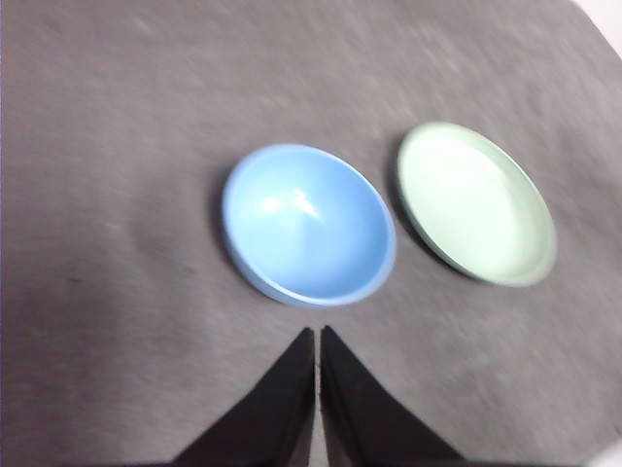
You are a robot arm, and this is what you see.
> L/R offset to the green plate at pixel x=476, y=208 from the tips? Report lengths in cm. No need to be exact.
Right: 18cm
> How far is the blue bowl at pixel x=309, y=231 from me, looking through this camera? Report lengths in cm. No need to be exact.
About 39cm
> Give the lateral move that would center the gripper on the blue bowl at pixel x=309, y=231. Report lengths in cm. No need to be exact.
Left: 1cm
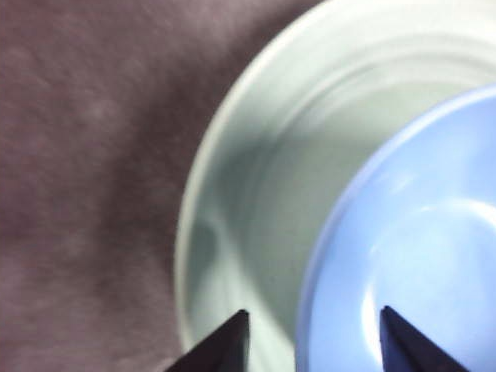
> L/R offset to the plate at pixel x=401, y=42 from the tips? Report lengths in cm. No need to be exact.
Right: 3cm
> How far is the blue bowl at pixel x=483, y=226 from me, looking through this camera? Report lengths in cm. No need to be exact.
About 18cm
> Give the lateral move that would center the gripper on the blue bowl at pixel x=483, y=226. Report lengths in cm. No need to be exact.
Right: 6cm
